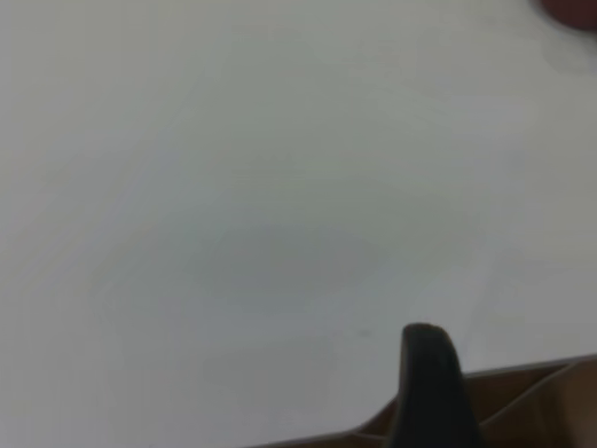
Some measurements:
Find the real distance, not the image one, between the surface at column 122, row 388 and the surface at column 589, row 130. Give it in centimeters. ~40 cm
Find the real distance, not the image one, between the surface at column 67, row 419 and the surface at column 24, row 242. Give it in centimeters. ~14 cm
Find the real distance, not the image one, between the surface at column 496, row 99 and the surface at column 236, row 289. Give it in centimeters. ~26 cm
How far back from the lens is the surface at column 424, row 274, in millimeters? Estimated at 504 mm.
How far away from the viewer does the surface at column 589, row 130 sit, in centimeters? That's 55 cm.
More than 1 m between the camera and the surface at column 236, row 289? Nope
